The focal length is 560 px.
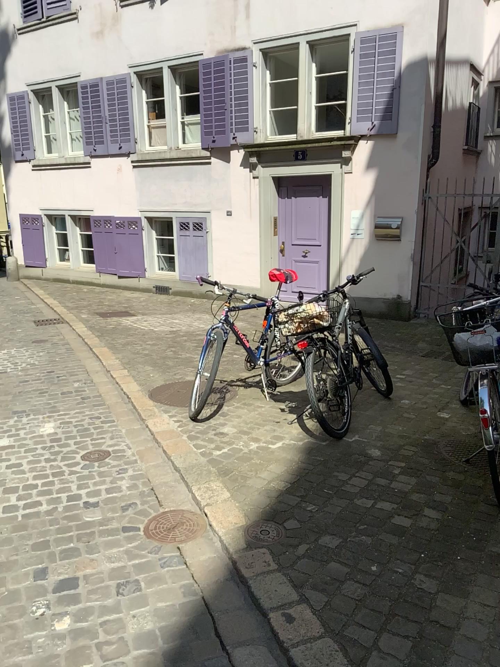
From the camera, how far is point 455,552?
94.8 inches

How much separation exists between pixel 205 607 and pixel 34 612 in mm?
641

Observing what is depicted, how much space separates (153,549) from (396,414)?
231 centimetres

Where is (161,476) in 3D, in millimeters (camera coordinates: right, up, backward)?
(-502, -814, -3123)

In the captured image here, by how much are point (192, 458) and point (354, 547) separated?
3.95ft

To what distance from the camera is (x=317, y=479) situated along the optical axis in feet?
9.94

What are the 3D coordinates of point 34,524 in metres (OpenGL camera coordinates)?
(-1.04, -0.92, -2.68)

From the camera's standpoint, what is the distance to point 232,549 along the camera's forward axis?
7.99ft

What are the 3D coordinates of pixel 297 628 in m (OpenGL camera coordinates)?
(0.16, -1.03, -1.93)

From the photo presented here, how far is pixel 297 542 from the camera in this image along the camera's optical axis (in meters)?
2.44

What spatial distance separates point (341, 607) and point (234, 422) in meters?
1.89

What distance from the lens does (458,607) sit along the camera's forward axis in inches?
80.9

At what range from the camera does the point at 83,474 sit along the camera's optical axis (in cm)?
319

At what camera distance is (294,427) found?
148 inches

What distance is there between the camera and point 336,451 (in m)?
3.43

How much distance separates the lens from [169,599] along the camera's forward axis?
214 centimetres
